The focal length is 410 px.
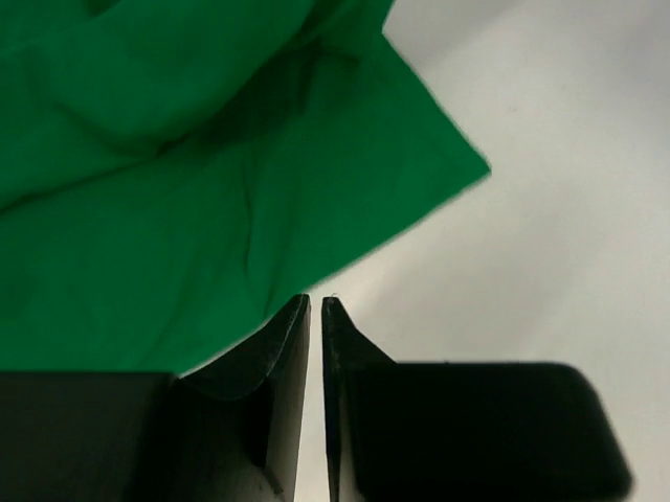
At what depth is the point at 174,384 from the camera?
1.33 inches

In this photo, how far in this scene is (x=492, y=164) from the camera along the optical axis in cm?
27.1

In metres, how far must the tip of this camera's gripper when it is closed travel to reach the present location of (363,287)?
0.100

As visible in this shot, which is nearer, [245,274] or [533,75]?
[245,274]

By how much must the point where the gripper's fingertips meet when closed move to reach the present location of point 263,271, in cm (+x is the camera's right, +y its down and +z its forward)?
(-3.4, -0.9, 9.1)

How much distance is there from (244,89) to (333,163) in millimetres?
76

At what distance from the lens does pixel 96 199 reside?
0.240 m

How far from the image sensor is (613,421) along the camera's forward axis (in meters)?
0.242

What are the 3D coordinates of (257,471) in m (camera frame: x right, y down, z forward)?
(-0.011, 0.033, 0.062)

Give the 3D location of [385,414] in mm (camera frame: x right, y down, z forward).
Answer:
(4, 12, 32)

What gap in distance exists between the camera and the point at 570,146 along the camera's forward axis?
280 mm

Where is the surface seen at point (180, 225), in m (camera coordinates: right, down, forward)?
(-0.089, -0.019, 0.242)

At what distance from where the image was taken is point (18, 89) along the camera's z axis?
237 mm

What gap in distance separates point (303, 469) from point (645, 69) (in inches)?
14.32

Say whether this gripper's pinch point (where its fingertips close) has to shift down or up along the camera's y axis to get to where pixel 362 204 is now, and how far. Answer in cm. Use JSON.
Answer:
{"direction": "up", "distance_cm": 5.0}

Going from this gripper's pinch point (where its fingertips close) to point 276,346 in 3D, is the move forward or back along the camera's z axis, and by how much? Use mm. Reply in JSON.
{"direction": "back", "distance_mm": 55}

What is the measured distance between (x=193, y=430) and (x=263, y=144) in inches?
9.45

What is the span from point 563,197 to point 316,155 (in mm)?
167

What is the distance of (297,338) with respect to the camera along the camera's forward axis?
4.11 inches

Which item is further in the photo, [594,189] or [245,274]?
[594,189]

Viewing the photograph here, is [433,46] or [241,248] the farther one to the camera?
[433,46]

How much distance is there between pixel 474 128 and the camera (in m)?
0.276

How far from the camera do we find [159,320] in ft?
0.752

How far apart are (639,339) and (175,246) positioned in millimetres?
292

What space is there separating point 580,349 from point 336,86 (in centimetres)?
22.9
